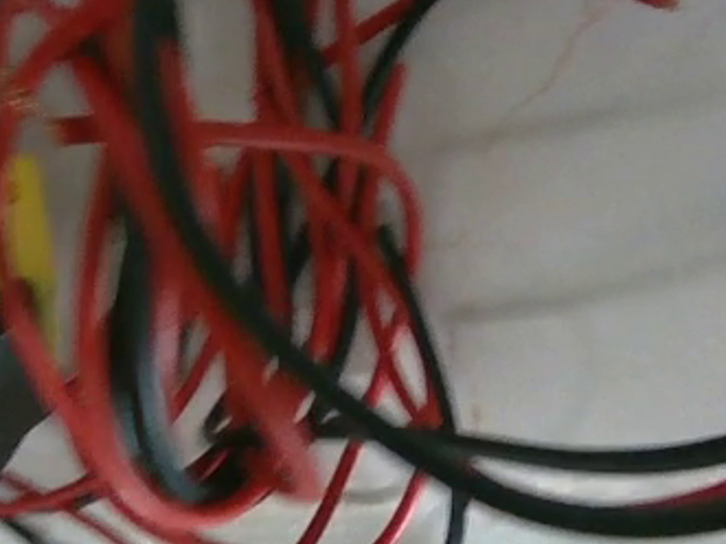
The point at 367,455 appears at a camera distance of 178 millimetres.
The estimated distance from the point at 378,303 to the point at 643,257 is 47 millimetres.
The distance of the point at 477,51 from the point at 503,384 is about 61 millimetres.
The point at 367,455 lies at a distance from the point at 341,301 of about 37 millimetres.
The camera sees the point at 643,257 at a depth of 154 millimetres.
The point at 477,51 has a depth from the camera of 153 millimetres.
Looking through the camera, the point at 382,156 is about 153 millimetres away.
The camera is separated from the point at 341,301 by 161 millimetres.
